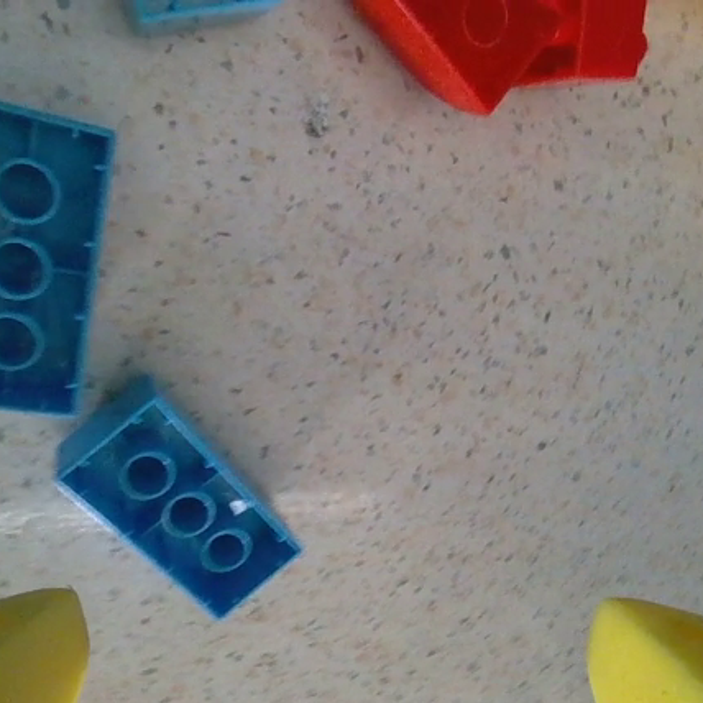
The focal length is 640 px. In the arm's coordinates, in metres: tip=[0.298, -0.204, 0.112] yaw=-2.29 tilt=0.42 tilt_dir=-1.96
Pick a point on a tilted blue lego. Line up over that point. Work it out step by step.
Tilted blue lego: at (179, 518)
Spot straight below the gripper: (198, 406)
Error right in the picture ~ -0.011 m
Error up in the picture ~ -0.024 m
Picture right, in the arm's axes = (cos(yaw), sin(yaw)) = (cos(-2.29), sin(-2.29)) = (-0.659, -0.752)
Picture up, in the arm's axes = (-sin(yaw), cos(yaw)) = (0.752, -0.659)
Move = error right * picture right + error up * picture up = -0.011 * (-0.659, -0.752) + (-0.024) * (0.752, -0.659) = (-0.011, 0.024) m
New position = tip + move = (0.298, -0.204) + (-0.011, 0.024) = (0.287, -0.180) m
Length of the move = sqrt((-0.011)**2 + 0.024**2) = 0.026 m
Already lined up (within 0.02 m)? 0.026 >= 0.02, so no
